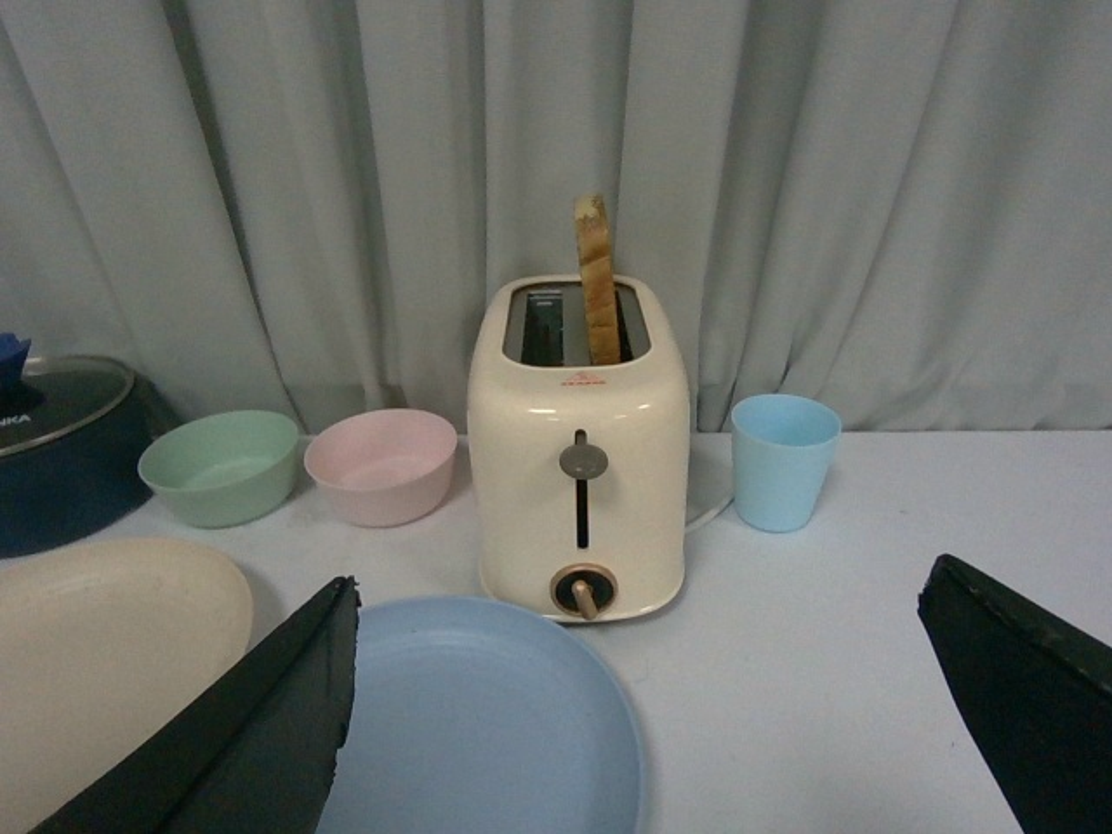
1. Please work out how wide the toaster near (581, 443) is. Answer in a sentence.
The breadth of the toaster near (581, 443) is about 4.7 inches.
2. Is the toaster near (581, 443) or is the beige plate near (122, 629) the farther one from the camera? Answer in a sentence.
Of the toaster near (581, 443) and the beige plate near (122, 629), the one sitting further away is the beige plate.
